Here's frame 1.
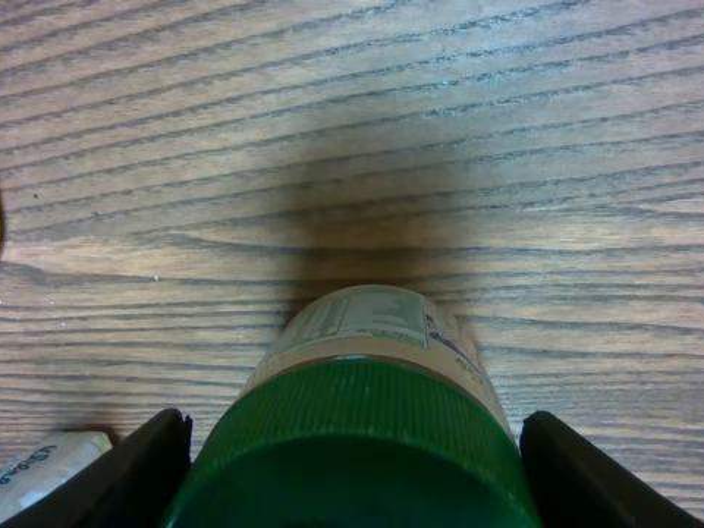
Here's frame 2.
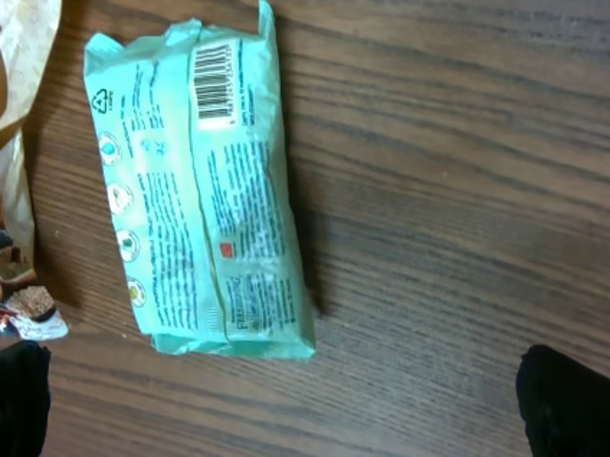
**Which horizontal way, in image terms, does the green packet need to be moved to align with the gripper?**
Right.

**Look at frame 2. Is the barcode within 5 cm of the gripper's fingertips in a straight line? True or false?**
False.

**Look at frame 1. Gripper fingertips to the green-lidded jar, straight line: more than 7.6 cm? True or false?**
False.

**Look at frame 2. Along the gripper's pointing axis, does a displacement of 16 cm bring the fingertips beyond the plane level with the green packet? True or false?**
True.

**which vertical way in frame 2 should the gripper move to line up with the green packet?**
Up.

